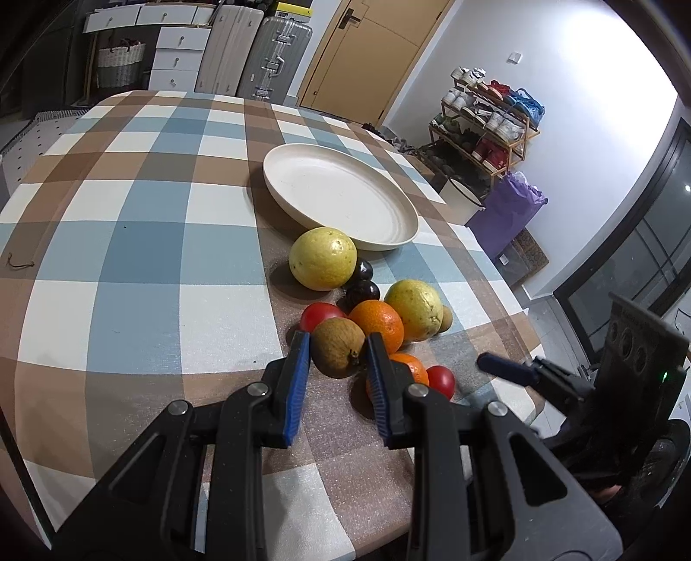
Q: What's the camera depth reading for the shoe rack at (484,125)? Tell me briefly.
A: 134.9 centimeters, roughly.
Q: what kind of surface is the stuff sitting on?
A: It's a table with a blue, brown and white checked covering.
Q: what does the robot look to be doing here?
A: It seems to be picking up a round brown fruit, possibly to move it to the plate.
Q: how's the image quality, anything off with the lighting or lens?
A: It's mostly sharp and well lit, with wide-angle distortion and a bright patch on the wall at the right.
